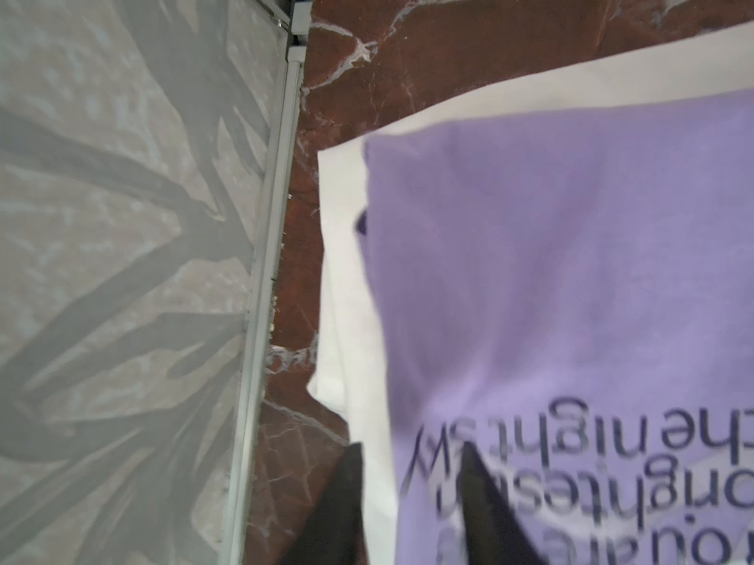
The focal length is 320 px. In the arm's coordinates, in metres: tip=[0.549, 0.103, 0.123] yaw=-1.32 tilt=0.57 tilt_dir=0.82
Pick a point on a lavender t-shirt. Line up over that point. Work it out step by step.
Lavender t-shirt: at (690, 269)
Spot straight below the gripper: (444, 402)
Gap right in the picture ≈ 0.090 m
Gap up in the picture ≈ 0.053 m
Picture right, in the arm's axes = (cos(yaw), sin(yaw)) = (cos(-1.32), sin(-1.32)) = (0.248, -0.969)
Picture up, in the arm's axes = (-sin(yaw), cos(yaw)) = (0.969, 0.248)
Move = gap right * picture right + gap up * picture up = 0.090 * (0.248, -0.969) + 0.053 * (0.969, 0.248) = (0.074, -0.074) m
New position = tip + move = (0.549, 0.103) + (0.074, -0.074) = (0.623, 0.029) m
Length of the move = sqrt(0.074^2 + (-0.074)^2) = 0.105 m
Lined up before moving (within 0.02 m)? 0.105 >= 0.02, so no
